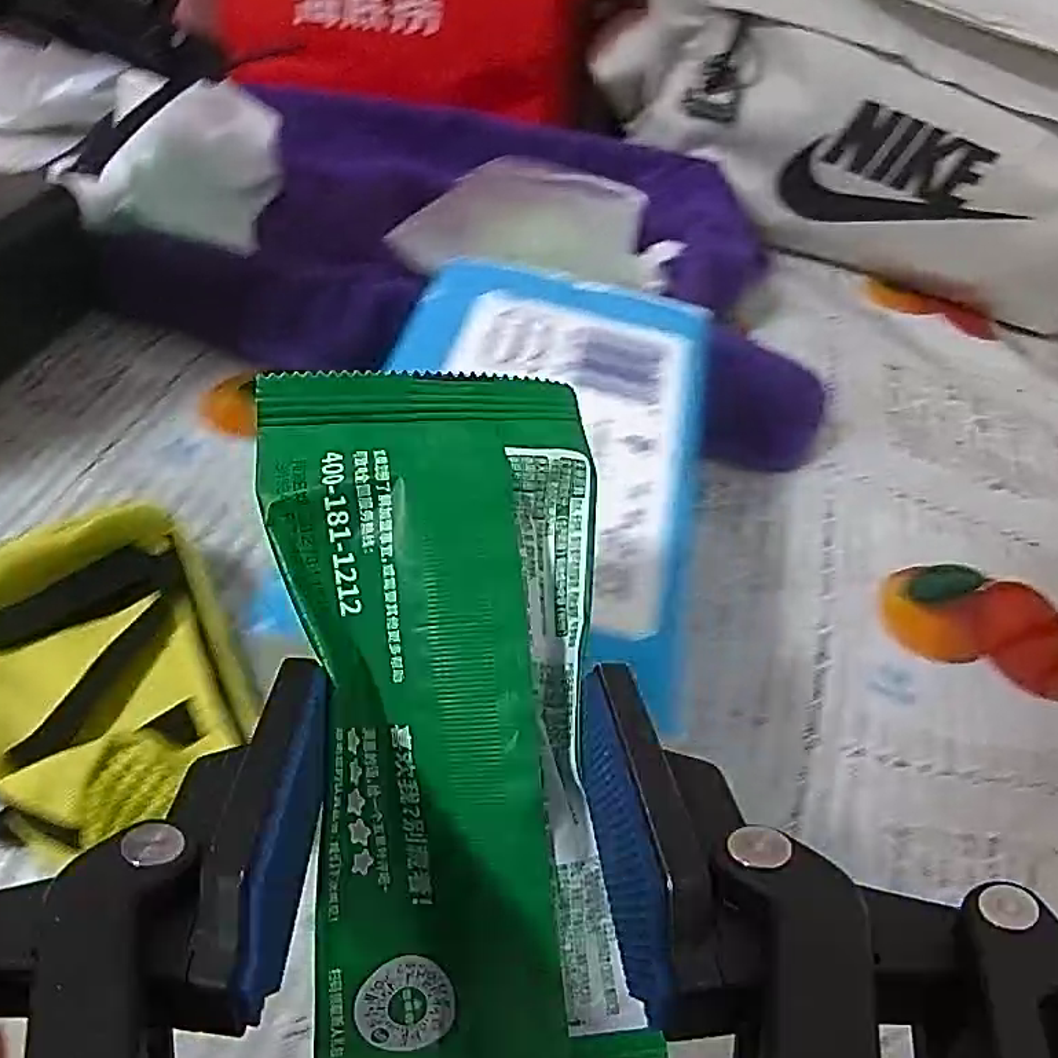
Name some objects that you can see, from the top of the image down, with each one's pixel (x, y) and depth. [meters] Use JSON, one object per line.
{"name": "white plastic bag", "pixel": [205, 168], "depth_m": 0.372}
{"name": "purple cloth", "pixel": [322, 288], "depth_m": 0.298}
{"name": "blue and white box", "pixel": [634, 363], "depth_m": 0.234}

